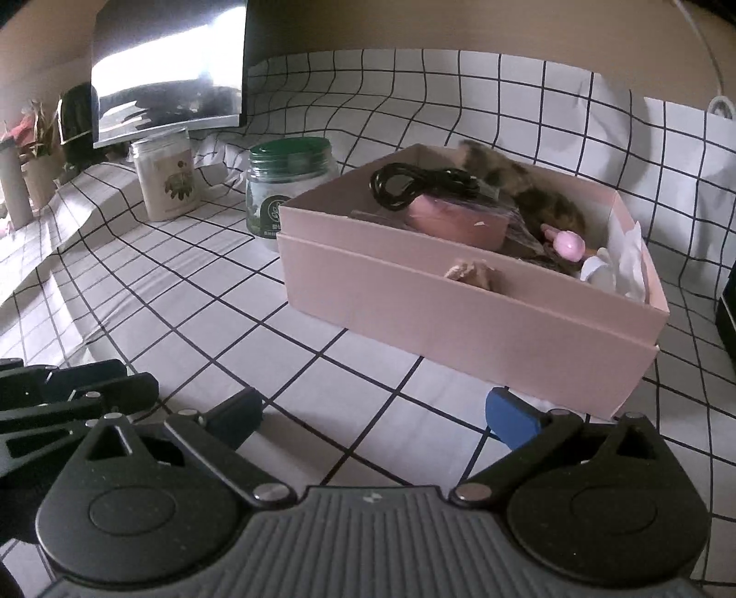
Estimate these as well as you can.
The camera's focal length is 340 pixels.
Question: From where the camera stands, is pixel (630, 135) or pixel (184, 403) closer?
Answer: pixel (184, 403)

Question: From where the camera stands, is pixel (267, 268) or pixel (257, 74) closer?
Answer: pixel (267, 268)

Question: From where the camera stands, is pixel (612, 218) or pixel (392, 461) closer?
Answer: pixel (392, 461)

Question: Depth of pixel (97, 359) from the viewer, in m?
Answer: approx. 0.174 meters

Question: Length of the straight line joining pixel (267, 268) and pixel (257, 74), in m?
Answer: approx. 0.416 meters

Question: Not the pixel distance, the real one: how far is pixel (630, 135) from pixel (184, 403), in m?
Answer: approx. 0.422 meters

